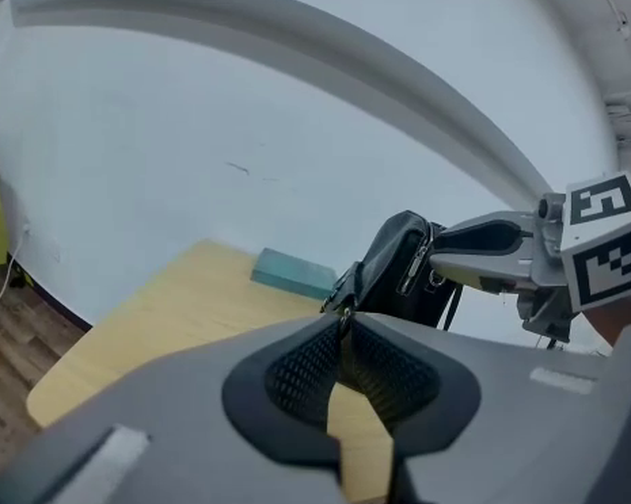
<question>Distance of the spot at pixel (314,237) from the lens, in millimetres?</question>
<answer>681 mm</answer>
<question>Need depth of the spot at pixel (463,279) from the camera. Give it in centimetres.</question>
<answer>16.6 cm</answer>
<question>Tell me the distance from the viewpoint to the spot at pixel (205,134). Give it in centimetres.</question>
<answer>54.5 cm</answer>
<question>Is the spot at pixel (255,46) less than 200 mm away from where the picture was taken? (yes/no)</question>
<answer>no</answer>
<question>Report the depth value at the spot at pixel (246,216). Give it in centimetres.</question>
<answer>63.9 cm</answer>
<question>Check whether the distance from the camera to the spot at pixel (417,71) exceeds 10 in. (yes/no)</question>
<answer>yes</answer>
